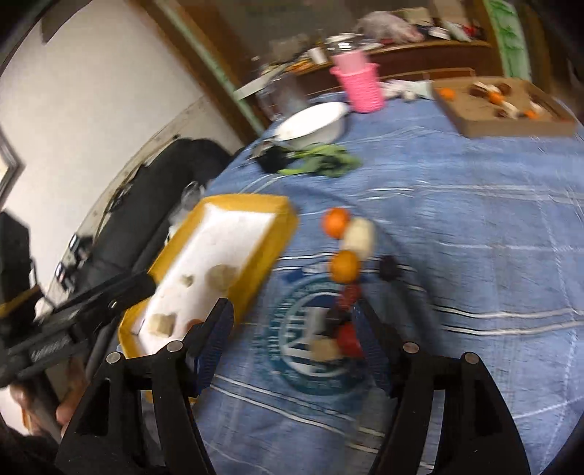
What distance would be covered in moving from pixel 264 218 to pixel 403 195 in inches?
8.02

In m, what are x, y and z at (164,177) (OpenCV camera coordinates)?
(-0.659, -0.348, 1.007)

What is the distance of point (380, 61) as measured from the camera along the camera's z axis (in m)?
0.56

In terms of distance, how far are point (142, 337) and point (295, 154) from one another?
0.44 meters

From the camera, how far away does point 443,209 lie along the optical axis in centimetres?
20.1

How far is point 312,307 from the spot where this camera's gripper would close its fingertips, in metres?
0.10

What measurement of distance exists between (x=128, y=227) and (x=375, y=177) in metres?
1.09

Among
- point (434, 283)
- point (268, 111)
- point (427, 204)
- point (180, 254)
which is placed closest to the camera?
point (434, 283)

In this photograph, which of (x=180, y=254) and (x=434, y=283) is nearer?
(x=434, y=283)

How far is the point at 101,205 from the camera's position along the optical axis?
2.943ft

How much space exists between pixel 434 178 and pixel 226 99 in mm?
1395

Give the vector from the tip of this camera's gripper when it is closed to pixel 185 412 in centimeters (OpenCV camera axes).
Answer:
(-3.0, 1.0, -8.5)

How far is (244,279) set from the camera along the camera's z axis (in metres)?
0.24

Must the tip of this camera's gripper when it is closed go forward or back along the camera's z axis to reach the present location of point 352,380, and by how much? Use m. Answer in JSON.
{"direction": "forward", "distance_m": 0.026}

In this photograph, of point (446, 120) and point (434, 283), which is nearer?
point (434, 283)

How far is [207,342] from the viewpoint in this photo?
78 millimetres

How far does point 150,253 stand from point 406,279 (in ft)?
3.53

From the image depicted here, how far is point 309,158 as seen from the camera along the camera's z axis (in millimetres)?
350

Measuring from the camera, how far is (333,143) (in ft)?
1.26

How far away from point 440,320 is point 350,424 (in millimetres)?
109

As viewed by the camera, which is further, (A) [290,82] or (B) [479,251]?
(A) [290,82]

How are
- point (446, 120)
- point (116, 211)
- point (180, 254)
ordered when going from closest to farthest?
point (446, 120)
point (180, 254)
point (116, 211)

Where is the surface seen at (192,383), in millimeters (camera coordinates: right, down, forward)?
(-35, 50, 63)

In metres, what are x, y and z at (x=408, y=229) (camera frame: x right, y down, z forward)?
(0.111, -0.014, 0.189)

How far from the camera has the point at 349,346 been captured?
15.6cm

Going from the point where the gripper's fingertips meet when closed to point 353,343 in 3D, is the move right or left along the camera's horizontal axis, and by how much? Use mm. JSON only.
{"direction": "right", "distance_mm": 47}

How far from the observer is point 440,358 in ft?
0.21
